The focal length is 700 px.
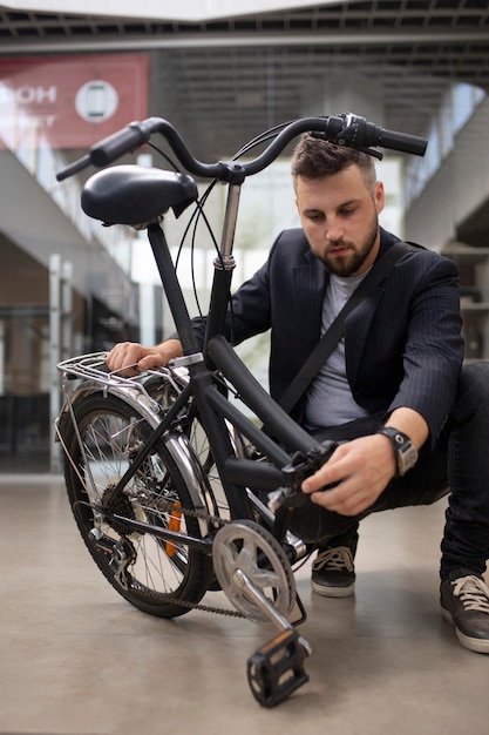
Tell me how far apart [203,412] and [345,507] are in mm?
336

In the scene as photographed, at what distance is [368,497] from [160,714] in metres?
0.45

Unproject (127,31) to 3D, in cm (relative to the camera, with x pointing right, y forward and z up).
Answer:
(-69, 408, 197)

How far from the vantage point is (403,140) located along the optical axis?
125cm

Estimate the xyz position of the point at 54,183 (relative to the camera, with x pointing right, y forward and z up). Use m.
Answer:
(-1.15, 4.23, 1.11)

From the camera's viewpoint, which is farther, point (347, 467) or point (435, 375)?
point (435, 375)

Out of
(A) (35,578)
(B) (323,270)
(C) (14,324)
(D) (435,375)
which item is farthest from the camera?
(C) (14,324)

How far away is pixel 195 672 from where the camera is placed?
119cm

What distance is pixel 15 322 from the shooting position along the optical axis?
4.58 metres

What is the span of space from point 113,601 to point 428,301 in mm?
954

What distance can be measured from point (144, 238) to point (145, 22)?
123cm

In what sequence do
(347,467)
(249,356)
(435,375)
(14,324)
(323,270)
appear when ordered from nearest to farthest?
(347,467)
(435,375)
(323,270)
(249,356)
(14,324)

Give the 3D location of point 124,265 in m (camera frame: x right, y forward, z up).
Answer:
(-0.70, 4.10, 0.60)

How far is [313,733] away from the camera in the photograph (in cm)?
98

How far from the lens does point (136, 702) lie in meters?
1.07

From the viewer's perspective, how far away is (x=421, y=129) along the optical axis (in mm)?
4098

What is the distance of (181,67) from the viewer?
4.13 m

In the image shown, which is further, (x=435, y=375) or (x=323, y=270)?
(x=323, y=270)

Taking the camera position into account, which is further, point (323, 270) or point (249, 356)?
point (249, 356)

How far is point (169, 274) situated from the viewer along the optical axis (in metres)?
1.28

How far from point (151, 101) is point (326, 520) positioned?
3492 millimetres

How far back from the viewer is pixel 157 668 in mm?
1196

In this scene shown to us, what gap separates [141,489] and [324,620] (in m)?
0.48
